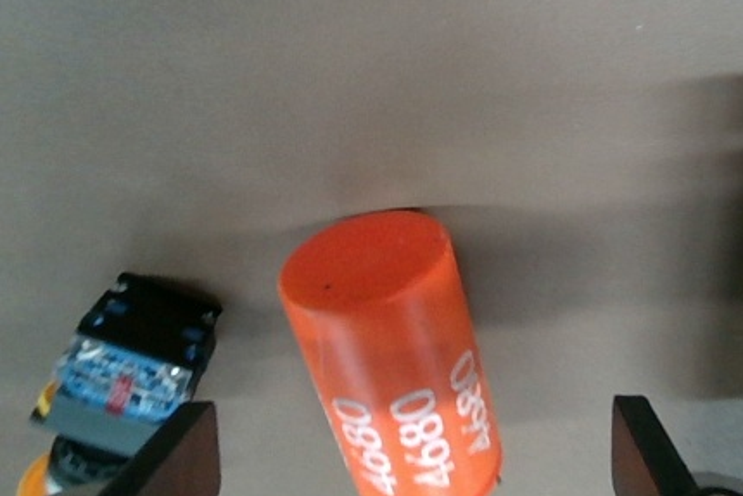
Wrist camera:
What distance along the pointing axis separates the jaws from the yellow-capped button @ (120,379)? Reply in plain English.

Counting only the direction the gripper points, the yellow-capped button @ (120,379) is ahead of the jaw tips by 0.020 metres.

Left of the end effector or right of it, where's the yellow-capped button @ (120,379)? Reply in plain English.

Horizontally, the yellow-capped button @ (120,379) is offset from the gripper to the left.

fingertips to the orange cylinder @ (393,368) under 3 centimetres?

yes

